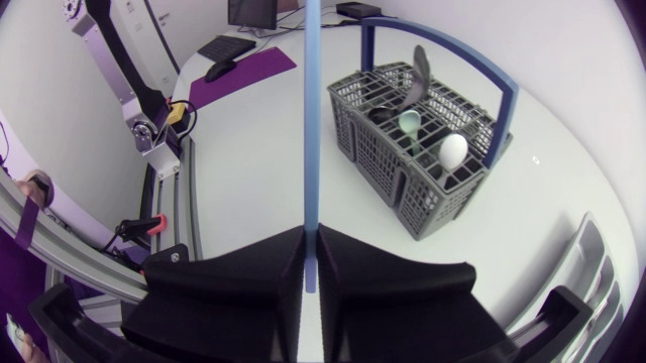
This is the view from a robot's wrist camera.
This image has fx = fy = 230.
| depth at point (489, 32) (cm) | 46.3 |
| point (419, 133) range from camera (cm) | 23.2 |
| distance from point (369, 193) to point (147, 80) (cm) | 288.2 |
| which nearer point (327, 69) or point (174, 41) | point (327, 69) |
